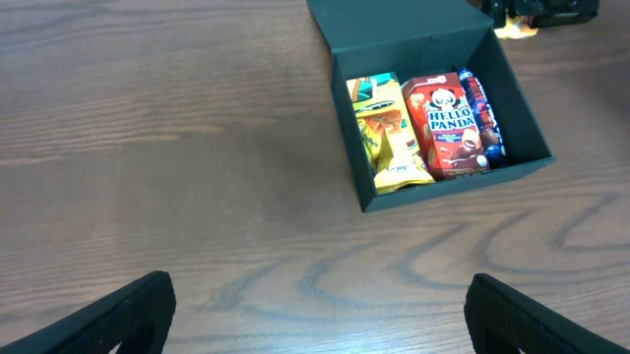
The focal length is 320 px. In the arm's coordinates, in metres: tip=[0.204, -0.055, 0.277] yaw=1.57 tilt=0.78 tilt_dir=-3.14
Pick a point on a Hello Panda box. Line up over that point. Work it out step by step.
Hello Panda box: at (443, 119)
Spot straight below the gripper: (316, 286)
Gap right in the picture ≈ 0.147 m
Gap up in the picture ≈ 0.187 m
Picture right, in the arm's axes = (cos(yaw), sin(yaw)) = (cos(1.57), sin(1.57)) = (0.001, 1.000)
Picture up, in the arm's axes = (-sin(yaw), cos(yaw)) = (-1.000, 0.001)
Move = gap right · picture right + gap up · picture up = 0.147 · (0.001, 1.000) + 0.187 · (-1.000, 0.001) = (-0.187, 0.147) m
Target = tip + move = (0.204, -0.055) + (-0.187, 0.147) = (0.017, 0.092) m
Distance to move = √((-0.187)² + 0.147²) = 0.238 m
Lined up to begin with (within 0.02 m)? 0.238 ≥ 0.02, so no
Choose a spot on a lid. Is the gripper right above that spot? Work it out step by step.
Lid: at (359, 23)
Spot straight below the gripper: (316, 286)
Gap right in the picture ≈ 0.053 m
Gap up in the picture ≈ 0.320 m
Picture right, in the arm's axes = (cos(yaw), sin(yaw)) = (cos(1.57), sin(1.57)) = (0.001, 1.000)
Picture up, in the arm's axes = (-sin(yaw), cos(yaw)) = (-1.000, 0.001)
Move = gap right · picture right + gap up · picture up = 0.053 · (0.001, 1.000) + 0.320 · (-1.000, 0.001) = (-0.320, 0.053) m
Target = tip + move = (0.204, -0.055) + (-0.320, 0.053) = (-0.116, -0.002) m
Distance to move = √((-0.320)² + 0.053²) = 0.324 m
Lined up (within 0.02 m)? 0.324 ≥ 0.02, so no
